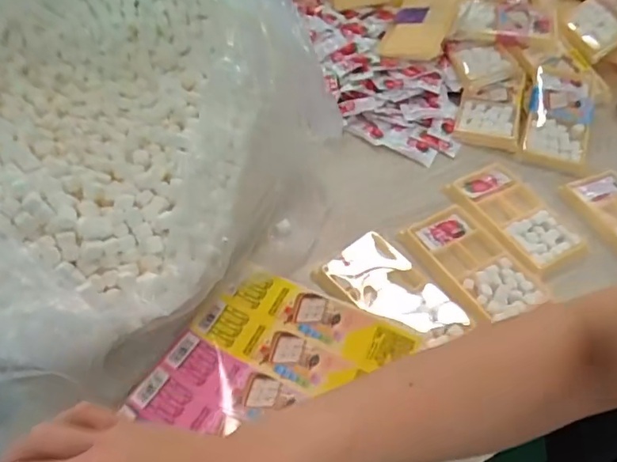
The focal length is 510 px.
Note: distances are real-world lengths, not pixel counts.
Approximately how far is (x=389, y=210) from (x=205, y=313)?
0.221 metres

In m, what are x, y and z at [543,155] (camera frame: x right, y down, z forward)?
(0.271, -0.087, 0.590)

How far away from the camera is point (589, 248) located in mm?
504

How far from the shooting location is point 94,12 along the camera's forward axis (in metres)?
0.492

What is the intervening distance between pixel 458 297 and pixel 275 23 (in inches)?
11.41

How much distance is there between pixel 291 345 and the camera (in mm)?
418

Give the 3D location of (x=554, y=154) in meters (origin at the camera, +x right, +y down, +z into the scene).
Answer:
(0.284, -0.088, 0.590)

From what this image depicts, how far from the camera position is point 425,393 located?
290mm

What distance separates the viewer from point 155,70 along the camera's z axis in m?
0.501

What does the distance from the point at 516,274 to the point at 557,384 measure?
19.5 centimetres

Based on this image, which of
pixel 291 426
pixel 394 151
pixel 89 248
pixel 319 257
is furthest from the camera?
pixel 394 151

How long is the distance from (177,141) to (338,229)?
18.0 centimetres

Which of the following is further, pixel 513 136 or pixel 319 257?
pixel 513 136

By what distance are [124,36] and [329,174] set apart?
0.805 feet

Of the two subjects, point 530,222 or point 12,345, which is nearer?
point 12,345

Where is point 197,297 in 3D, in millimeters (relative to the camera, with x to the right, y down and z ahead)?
(-79, 47, 365)

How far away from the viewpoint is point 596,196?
0.556m

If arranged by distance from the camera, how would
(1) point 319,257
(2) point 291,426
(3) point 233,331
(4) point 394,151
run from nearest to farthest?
(2) point 291,426 < (3) point 233,331 < (1) point 319,257 < (4) point 394,151

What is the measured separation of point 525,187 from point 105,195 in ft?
1.396

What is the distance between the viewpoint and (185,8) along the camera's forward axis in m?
0.500

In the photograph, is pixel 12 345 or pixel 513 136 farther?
pixel 513 136

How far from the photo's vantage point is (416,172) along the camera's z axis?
575 millimetres

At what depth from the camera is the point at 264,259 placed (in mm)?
461
